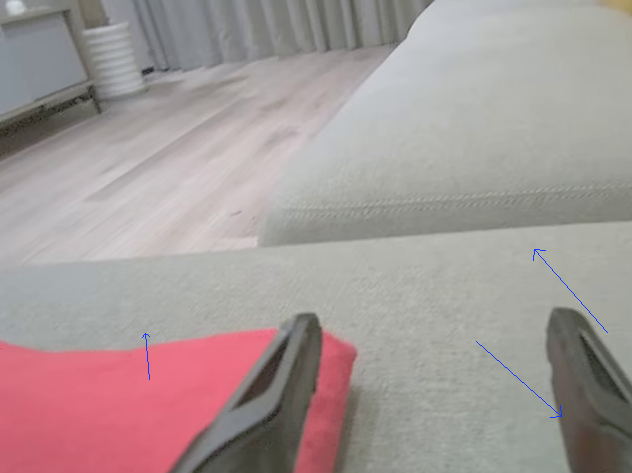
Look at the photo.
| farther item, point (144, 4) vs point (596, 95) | Point (144, 4) |
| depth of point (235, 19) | 3.77m |
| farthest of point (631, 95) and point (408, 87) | Point (408, 87) |
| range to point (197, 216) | 1.55m |
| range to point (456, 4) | 1.76m |
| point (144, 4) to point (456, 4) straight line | 2.69m |
